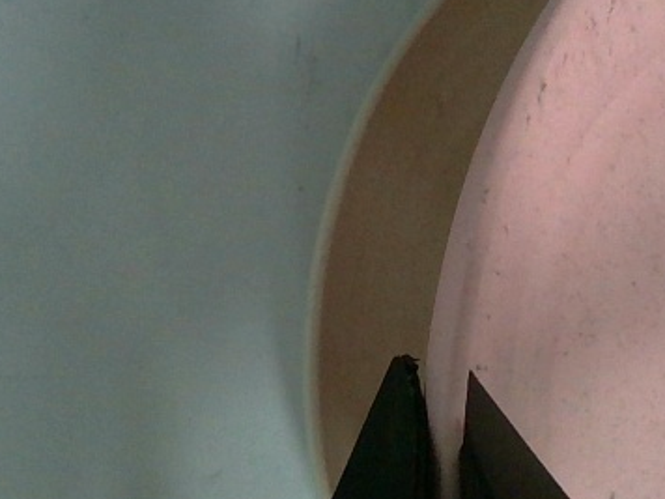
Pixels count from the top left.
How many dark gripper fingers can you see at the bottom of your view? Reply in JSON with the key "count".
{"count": 2}
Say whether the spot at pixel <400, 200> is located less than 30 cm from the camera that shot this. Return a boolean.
True
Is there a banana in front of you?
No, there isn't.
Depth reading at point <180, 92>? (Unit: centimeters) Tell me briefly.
That's 16.0 cm.
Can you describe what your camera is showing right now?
Two dark, pointed gripper fingers are at the edge of a speckled pink, curved object, with a brown curved shape with a pale rim beside it and a pale blue-grey surface on the left.
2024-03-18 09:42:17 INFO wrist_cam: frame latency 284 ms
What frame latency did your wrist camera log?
284 ms
